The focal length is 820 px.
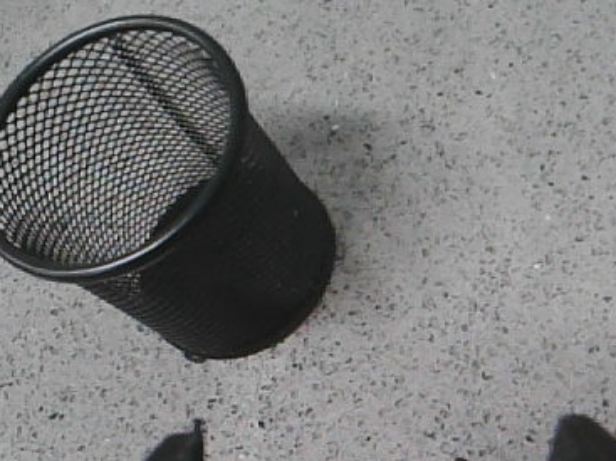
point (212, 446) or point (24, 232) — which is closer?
point (24, 232)

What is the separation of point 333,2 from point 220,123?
9.9 cm

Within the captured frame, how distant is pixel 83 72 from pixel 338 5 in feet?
0.43

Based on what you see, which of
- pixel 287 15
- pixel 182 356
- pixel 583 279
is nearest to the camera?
pixel 583 279

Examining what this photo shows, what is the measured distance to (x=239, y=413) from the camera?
304 mm

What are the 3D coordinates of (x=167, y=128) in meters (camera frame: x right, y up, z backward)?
(-0.052, 0.038, -0.314)

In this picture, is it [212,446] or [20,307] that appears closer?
[212,446]

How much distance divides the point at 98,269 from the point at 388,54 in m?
0.17

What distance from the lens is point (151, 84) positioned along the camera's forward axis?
29.1 centimetres

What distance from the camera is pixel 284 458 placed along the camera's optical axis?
0.955 ft

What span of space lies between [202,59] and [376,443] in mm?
141

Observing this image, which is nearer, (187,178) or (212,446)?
(212,446)

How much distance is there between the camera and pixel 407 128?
33.1 cm

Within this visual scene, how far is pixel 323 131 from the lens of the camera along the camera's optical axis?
344 mm

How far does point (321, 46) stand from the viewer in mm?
363

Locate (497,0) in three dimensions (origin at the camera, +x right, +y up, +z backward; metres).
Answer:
(0.079, 0.096, -0.342)

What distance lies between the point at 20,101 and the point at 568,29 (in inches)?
8.06

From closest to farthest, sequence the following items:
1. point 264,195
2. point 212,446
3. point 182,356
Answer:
point 264,195 → point 212,446 → point 182,356

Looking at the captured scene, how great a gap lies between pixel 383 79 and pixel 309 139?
40mm

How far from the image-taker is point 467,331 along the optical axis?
0.943ft

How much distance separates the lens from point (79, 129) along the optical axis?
29.7cm

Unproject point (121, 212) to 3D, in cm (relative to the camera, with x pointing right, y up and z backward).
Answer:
(-7.2, 0.7, -32.7)

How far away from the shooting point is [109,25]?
0.27 m
